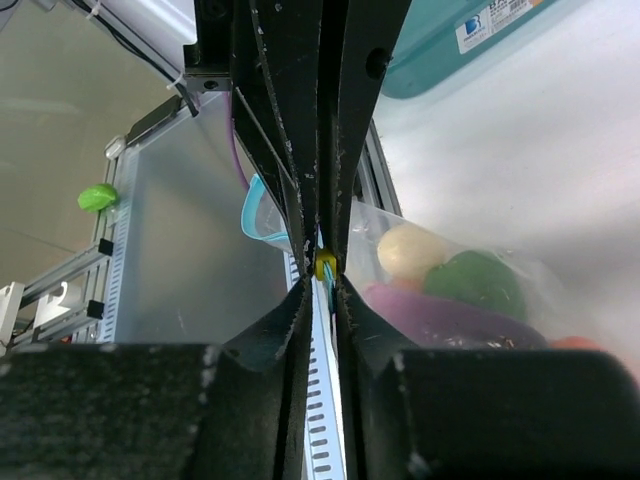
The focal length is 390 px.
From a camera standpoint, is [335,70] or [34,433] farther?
[335,70]

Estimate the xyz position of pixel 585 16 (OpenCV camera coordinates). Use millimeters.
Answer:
(256, -194, 352)

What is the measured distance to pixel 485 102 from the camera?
1.235 feet

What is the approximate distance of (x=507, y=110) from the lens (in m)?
0.360

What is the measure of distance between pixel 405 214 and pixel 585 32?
23.3 centimetres

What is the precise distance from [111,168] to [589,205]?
781mm

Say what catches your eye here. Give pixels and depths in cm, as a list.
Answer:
- green bell pepper (482, 283): 30.5 cm

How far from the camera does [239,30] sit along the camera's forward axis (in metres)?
0.135

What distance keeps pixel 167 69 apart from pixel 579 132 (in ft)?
1.957

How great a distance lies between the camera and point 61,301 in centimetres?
62.9

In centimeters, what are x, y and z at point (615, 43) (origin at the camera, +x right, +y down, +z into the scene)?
(26.6, -15.9, 32.9)

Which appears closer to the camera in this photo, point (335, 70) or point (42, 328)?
point (335, 70)

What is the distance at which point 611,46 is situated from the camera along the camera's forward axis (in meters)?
0.330

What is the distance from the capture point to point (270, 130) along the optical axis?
0.489ft

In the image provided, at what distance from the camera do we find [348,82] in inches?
4.89

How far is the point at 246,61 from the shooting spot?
14.4cm

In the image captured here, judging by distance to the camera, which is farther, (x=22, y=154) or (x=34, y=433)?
(x=22, y=154)

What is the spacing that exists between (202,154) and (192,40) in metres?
0.256
